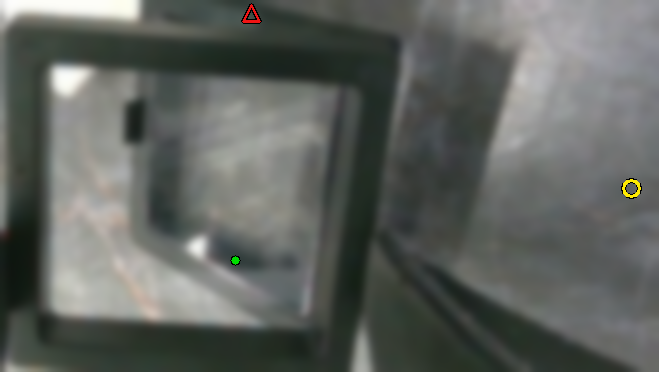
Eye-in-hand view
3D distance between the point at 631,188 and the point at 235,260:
3.5in.
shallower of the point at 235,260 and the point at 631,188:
The point at 631,188.
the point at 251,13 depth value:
6.6in.
